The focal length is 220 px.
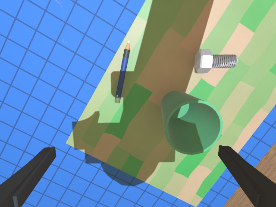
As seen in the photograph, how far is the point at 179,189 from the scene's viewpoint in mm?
405

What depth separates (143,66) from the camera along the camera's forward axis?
13.38 inches

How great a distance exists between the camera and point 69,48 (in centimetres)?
32.7

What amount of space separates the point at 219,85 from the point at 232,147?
11.8cm

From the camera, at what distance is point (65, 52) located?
0.33 m

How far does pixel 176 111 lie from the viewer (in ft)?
1.18

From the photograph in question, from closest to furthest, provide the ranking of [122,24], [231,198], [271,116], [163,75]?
1. [122,24]
2. [163,75]
3. [271,116]
4. [231,198]

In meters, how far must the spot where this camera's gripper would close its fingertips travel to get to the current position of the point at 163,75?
0.24

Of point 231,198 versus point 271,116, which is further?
point 231,198

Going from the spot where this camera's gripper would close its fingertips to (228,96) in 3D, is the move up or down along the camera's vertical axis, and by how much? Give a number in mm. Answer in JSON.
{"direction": "up", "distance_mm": 37}

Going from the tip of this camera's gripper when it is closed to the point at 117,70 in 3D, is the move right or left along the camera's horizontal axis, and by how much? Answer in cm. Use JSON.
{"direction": "left", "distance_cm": 3.2}

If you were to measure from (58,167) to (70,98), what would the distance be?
12.8 cm

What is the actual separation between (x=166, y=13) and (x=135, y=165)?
0.837 ft

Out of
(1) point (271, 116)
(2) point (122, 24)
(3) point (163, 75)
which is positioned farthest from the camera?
(1) point (271, 116)

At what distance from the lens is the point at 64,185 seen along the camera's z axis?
390mm

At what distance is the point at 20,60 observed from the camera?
32.8 cm

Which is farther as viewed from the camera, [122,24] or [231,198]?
[231,198]

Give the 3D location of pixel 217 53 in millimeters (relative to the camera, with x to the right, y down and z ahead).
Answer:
(125, -78, 341)

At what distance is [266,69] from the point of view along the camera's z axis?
1.154 feet

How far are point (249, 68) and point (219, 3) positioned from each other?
0.11 m

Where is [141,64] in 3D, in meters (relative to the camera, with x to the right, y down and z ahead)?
(0.006, -0.061, 0.339)

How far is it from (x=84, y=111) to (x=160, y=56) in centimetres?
15.2

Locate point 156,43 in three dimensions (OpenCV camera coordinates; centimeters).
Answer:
(2.8, -9.3, 33.1)

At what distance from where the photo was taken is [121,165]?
38.5cm

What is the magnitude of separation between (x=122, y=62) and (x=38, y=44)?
0.419 feet

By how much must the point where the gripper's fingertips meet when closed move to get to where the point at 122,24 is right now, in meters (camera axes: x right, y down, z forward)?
(-0.022, -0.143, 0.204)

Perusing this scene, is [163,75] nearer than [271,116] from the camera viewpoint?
Yes
